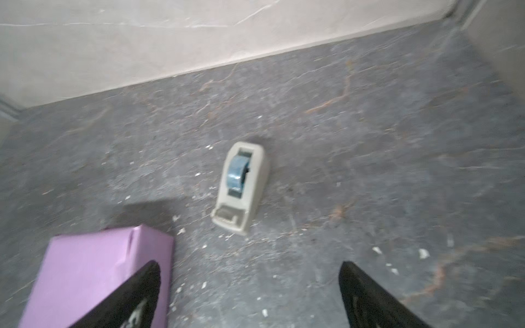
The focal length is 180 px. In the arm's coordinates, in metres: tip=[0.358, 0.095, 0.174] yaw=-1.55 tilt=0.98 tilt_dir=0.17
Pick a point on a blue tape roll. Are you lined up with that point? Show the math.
Blue tape roll: pixel (238, 169)
Where the gripper would land, going straight down: (277, 269)
Offset right in the picture ~ -0.037 m
Offset up in the picture ~ 0.108 m
Picture right, in the arm's axes = (cos(yaw), sin(yaw)) = (cos(-1.55), sin(-1.55)) = (0.021, -1.000)
Picture up, in the arm's axes = (-sin(yaw), cos(yaw)) = (1.000, 0.021)
Move = offset right * picture right + offset up * picture up = -0.037 * (0.021, -1.000) + 0.108 * (1.000, 0.021) = (0.107, 0.039) m
Goal = tip + move = (0.358, 0.095) + (0.107, 0.039) = (0.465, 0.134) m
Distance to move = sqrt(0.107**2 + 0.039**2) = 0.114 m
Lined up (within 0.02 m)? 0.114 >= 0.02, so no
